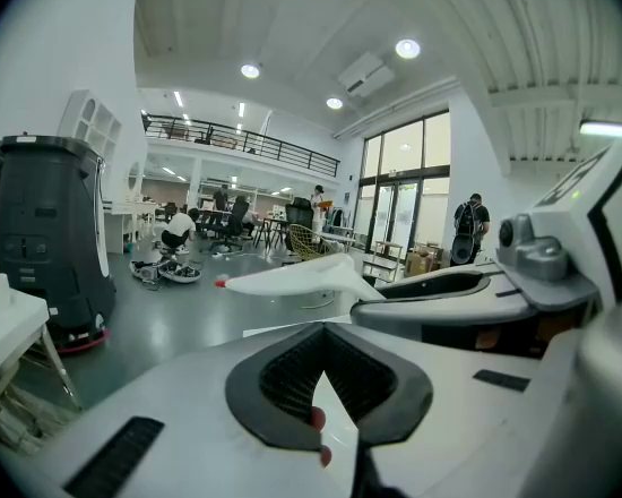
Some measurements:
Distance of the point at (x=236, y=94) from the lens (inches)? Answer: About 159.5 in.
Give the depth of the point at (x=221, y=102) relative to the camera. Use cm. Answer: About 439.3 cm.
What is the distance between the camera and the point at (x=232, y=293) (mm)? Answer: About 1527 mm.
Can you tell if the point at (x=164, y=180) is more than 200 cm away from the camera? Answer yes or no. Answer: Yes.
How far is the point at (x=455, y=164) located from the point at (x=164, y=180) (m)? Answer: About 9.455 m.
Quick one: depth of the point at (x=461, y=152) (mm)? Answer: About 2564 mm.
